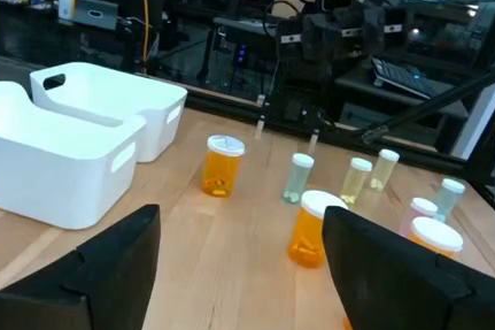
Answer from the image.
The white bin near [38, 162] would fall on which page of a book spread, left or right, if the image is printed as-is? left
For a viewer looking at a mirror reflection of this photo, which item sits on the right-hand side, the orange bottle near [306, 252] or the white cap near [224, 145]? the white cap
